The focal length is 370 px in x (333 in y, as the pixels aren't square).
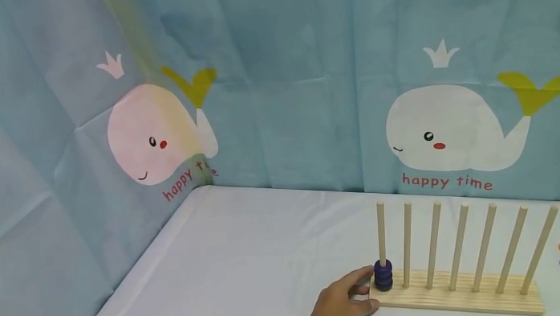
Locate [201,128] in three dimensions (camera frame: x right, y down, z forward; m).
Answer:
(-0.151, -0.064, 0.792)

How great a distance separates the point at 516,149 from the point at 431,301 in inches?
13.33

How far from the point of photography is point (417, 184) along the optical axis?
748mm

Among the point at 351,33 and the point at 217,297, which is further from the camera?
the point at 217,297

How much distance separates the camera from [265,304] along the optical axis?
2.033 ft

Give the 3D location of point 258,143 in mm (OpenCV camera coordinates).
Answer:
(-40, -31, 782)

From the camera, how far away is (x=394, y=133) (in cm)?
68.0

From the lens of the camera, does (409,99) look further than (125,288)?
No

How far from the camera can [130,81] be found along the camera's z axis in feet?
2.37

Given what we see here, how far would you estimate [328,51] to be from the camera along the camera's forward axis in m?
0.62

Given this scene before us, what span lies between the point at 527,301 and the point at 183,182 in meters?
0.71

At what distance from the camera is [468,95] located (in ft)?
1.91

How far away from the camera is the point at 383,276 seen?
1.814ft

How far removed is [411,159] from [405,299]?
0.29m

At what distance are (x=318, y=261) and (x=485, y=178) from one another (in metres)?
0.38

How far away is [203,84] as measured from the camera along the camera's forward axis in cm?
71.0

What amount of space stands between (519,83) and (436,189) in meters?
0.30

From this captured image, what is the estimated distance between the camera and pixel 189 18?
63.5 centimetres

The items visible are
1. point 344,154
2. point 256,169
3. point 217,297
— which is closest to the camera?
point 217,297

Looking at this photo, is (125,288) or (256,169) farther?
(256,169)

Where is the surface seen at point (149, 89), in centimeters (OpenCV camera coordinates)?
(-23.6, -14.1, 76.4)

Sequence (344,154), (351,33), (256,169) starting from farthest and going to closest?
1. (256,169)
2. (344,154)
3. (351,33)

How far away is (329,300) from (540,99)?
1.584 feet
